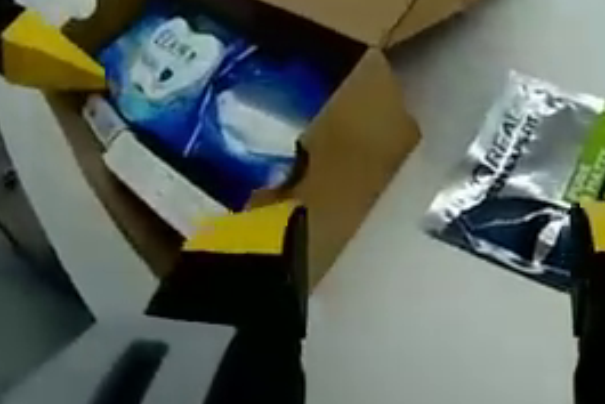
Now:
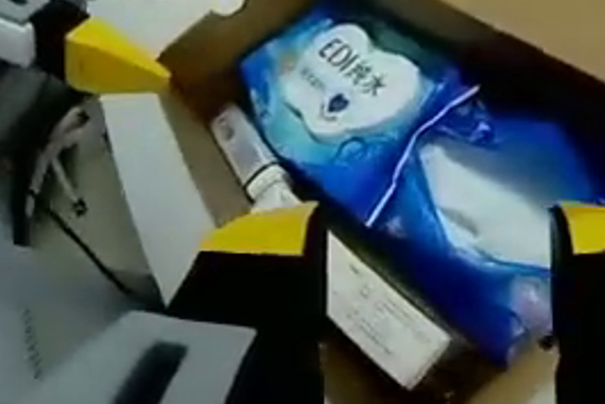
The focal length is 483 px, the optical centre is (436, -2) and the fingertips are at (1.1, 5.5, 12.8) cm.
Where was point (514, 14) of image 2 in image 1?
out of view
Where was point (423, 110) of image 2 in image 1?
[219, 67]
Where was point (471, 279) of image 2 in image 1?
[240, 170]
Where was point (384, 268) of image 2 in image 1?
[196, 182]
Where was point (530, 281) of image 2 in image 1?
[277, 167]
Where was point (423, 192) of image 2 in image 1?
[215, 123]
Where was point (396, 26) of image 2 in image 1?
[205, 13]
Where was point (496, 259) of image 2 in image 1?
[258, 155]
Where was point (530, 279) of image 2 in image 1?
[277, 165]
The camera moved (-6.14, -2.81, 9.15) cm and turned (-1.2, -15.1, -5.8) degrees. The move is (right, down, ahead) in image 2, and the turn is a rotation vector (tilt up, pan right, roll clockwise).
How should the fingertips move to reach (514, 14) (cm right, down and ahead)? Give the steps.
Same point in image 1: out of view, so can't triangulate
Depth: about 23.1 cm
Right of the camera = (x - centre x) * depth / focal length = (514 - 436) * 23.1 / 483 = 3.7 cm
Down from the camera = (y - centre y) * depth / focal length = (14 - (-2)) * 23.1 / 483 = 0.8 cm
From the fingertips = (right, down, depth) - fingertips = (3.7, 0.8, 23.1) - (1.1, 5.5, 12.8) = (2.6, -4.7, 10.3) cm
Would closing now pinch that exact spot? no
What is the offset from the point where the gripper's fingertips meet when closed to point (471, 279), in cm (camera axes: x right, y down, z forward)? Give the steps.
Same point in image 1: (240, 170)
Lens distortion: too large to triangulate
Depth: about 16.3 cm
Right of the camera: about 1.3 cm
Down from the camera: about 10.8 cm
From the fingertips = (right, down, depth) - fingertips = (1.3, 10.8, 16.3) - (1.1, 5.5, 12.8) = (0.2, 5.3, 3.5) cm
Would closing now pinch that exact spot? no
